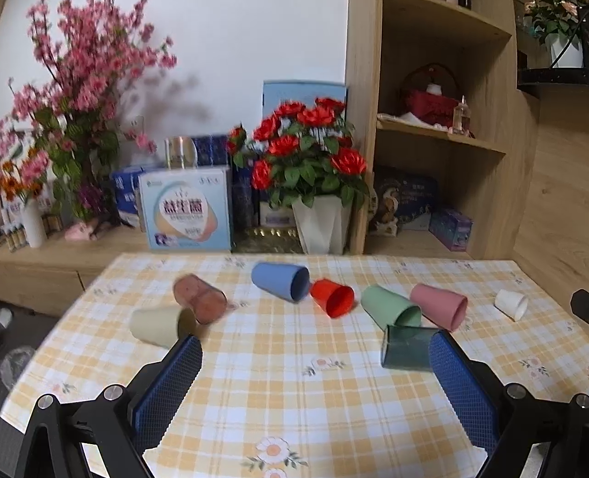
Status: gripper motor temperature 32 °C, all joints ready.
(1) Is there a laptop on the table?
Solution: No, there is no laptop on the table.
(2) What distance is there between the teal cup at [407, 346] and the spot at pixel [418, 154]?
Solution: 81.3 centimeters.
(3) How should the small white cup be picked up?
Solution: Gently, gripping across its sides.
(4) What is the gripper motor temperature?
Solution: The gripper motor temperature is 32 °C.
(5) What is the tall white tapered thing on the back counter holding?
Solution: It is holding a bunch of red flowers with green leaves.
